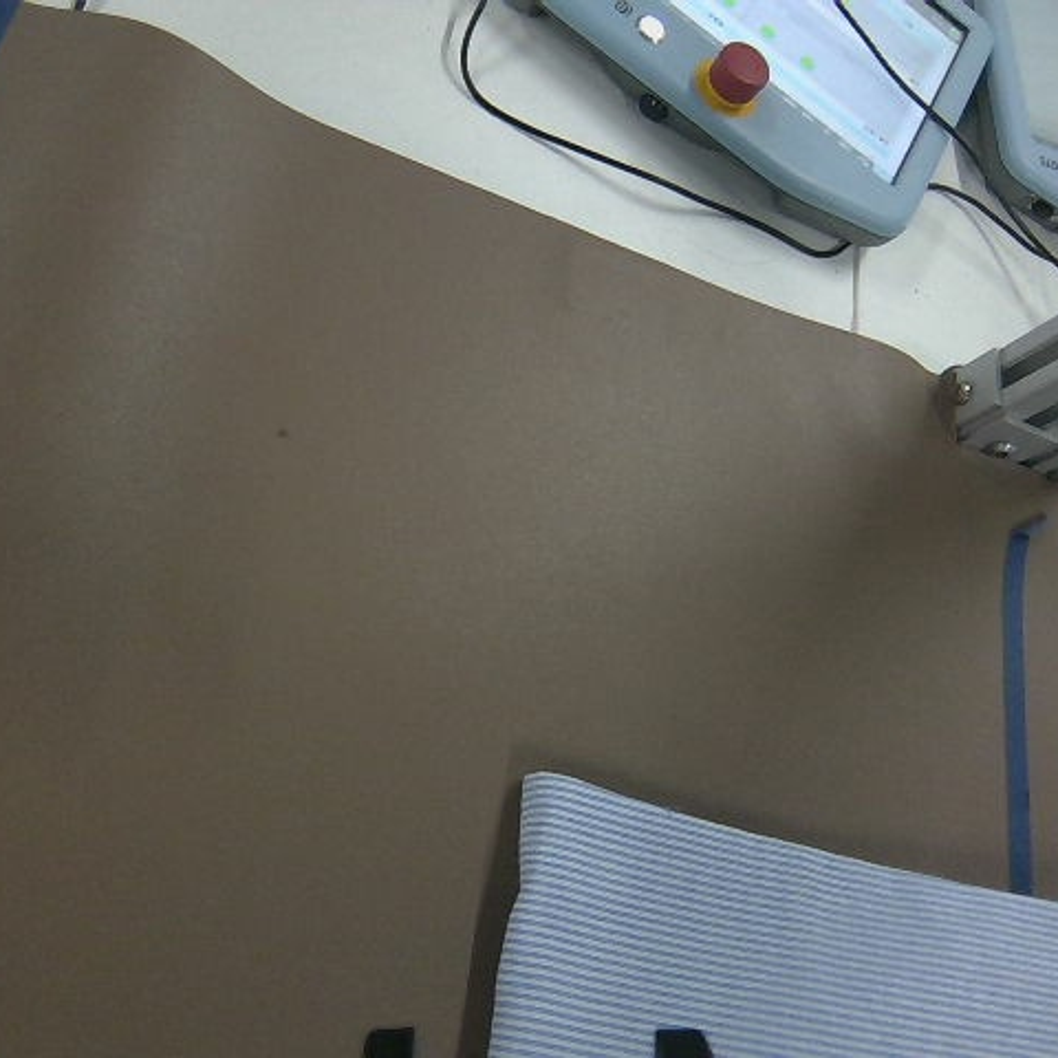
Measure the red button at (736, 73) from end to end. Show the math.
Actual size ≈ 3.0 cm
Endpoints: (717, 93), (759, 51)
Apparent size = sqrt((759 - 717)^2 + (93 - 51)^2) = 59 px
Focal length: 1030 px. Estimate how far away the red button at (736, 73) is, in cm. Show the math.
Depth = focal length * actual size / apparent size = 1030 * 3.0 / 59 = 52.4 cm
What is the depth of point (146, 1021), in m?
0.243
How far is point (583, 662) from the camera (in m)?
0.316
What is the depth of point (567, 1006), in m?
0.278
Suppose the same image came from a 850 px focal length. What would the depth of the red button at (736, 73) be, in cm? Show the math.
Depth = focal length * actual size / apparent size = 850 * 3.0 / 59 = 43.2 cm
